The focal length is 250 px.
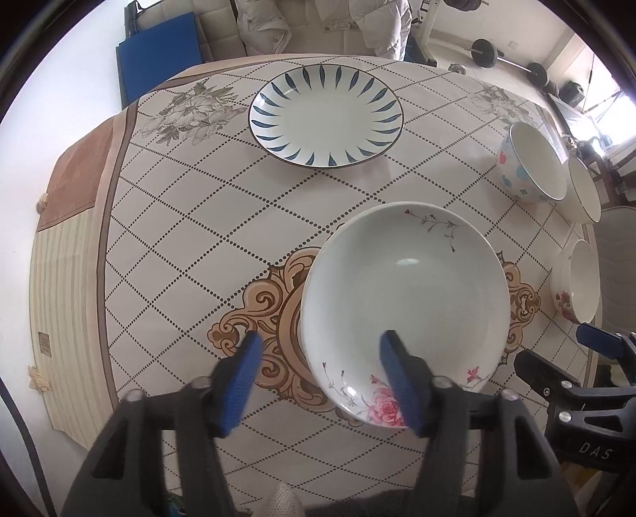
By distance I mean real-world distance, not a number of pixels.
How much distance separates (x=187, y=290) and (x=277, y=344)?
0.115 m

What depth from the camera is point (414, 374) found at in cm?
7.7

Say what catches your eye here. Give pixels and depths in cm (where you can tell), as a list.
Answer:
- red flower (565, 304)
- barbell (508, 59)
- table (190, 238): 24.5 cm
- light coat (322, 24)

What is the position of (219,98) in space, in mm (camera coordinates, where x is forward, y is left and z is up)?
(270, 147, 253)

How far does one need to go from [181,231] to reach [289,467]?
0.300m

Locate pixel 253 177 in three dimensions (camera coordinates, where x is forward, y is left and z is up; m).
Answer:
(0.251, 0.074, 0.104)

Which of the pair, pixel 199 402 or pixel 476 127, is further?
pixel 476 127

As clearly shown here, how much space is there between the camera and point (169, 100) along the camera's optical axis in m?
0.277

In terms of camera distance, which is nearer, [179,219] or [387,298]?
[387,298]

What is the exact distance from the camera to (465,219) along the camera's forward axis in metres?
0.238

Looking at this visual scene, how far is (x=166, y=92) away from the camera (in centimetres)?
27.5

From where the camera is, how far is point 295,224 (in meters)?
0.243

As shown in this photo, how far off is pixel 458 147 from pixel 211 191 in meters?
0.313

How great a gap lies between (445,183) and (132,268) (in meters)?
0.398

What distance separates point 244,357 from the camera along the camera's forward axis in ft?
0.292

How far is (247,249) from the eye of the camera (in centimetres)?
24.1

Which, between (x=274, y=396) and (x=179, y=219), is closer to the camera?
(x=274, y=396)

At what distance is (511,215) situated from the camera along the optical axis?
0.238 meters
